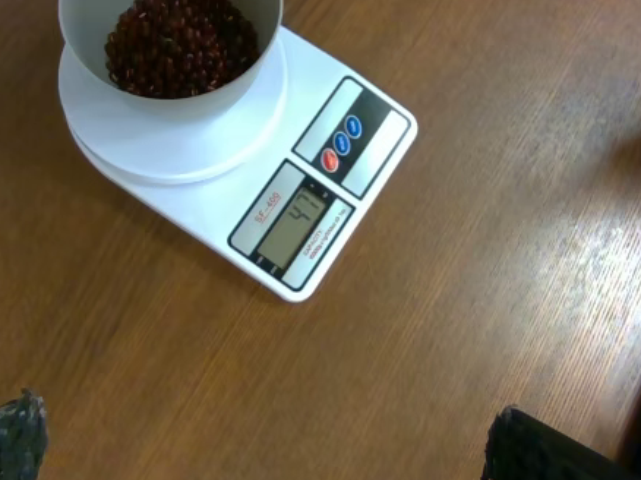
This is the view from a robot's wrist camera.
(1) Fingertips to the scale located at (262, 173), what's the distance, in cm? Reply in plain English.
Solution: I'd put it at 22.6 cm.
(2) Where do I need to move, side to side and up and down, to be pointing at the bowl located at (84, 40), in cm? Reply in plain English.
Solution: Correction is 10.6 cm left and 6.8 cm up.
(3) In this picture, how far from the camera is the bowl, in cm? Reply in plain English.
Solution: Estimated at 26.3 cm.
